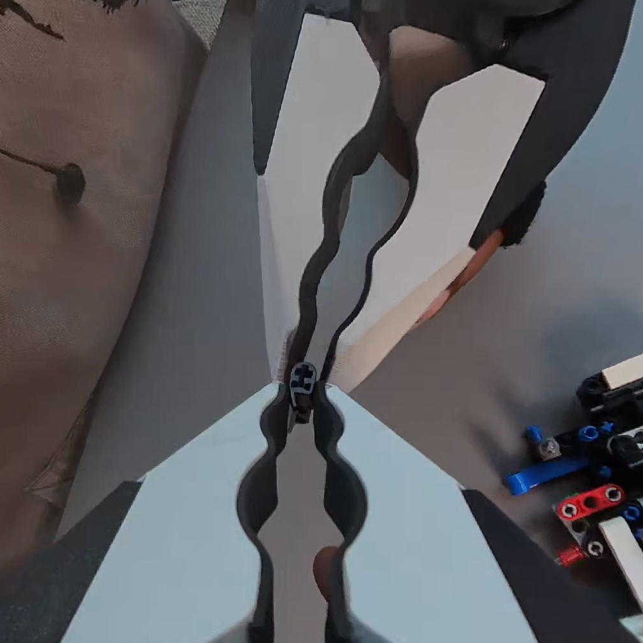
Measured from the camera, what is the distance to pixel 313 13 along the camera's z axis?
156 millimetres

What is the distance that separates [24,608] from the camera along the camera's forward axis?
6.3 centimetres

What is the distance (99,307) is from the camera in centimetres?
26.6

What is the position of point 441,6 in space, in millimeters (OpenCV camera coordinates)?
(29, -75, 151)

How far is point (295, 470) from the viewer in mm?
250

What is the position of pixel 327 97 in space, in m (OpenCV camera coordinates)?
(0.001, -0.056, 0.153)

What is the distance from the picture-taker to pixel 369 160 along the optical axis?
167 mm

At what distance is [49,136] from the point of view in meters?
0.241

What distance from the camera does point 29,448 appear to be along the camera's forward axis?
25.6cm

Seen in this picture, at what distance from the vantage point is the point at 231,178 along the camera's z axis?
1.001 feet

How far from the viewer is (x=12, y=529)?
0.896 ft
